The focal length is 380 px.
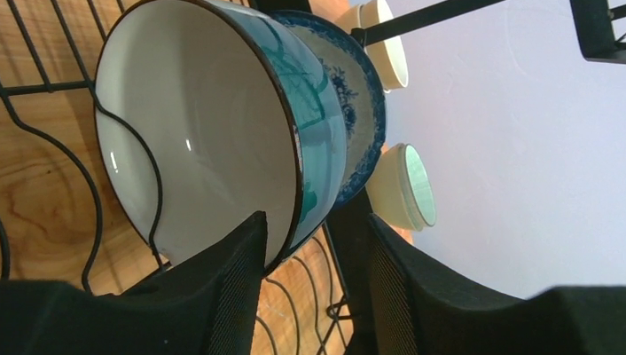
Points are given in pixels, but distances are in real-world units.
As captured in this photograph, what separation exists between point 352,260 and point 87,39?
10.13 inches

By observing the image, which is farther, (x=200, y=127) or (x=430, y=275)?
(x=200, y=127)

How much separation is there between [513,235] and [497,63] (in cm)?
30.8

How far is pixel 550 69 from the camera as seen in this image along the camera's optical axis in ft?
2.014

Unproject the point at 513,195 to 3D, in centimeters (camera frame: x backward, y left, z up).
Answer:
(-67.7, -35.8, -3.2)

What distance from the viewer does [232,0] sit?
12.62 inches

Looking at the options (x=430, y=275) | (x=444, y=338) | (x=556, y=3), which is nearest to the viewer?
(x=444, y=338)

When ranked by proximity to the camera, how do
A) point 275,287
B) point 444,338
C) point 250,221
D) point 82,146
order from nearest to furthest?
point 444,338 < point 250,221 < point 82,146 < point 275,287

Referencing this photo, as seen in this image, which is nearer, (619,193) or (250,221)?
(250,221)

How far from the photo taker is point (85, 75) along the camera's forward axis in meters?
0.189

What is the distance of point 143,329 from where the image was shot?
4.8 cm

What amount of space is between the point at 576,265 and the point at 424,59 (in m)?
0.453

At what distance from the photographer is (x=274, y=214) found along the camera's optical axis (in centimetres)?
17.6

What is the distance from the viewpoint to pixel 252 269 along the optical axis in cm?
10.9

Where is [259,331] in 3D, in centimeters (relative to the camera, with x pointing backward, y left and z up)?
(-26.7, 3.7, -10.7)

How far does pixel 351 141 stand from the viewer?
0.215m

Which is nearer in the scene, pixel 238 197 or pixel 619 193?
pixel 238 197

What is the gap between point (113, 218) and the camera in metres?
0.190

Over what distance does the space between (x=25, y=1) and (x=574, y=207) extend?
2.489 ft

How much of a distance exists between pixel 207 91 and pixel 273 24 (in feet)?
0.182

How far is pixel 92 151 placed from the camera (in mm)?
187

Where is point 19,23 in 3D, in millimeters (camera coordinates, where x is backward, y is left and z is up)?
(-165, 128, 67)

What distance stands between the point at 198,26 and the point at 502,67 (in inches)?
24.56
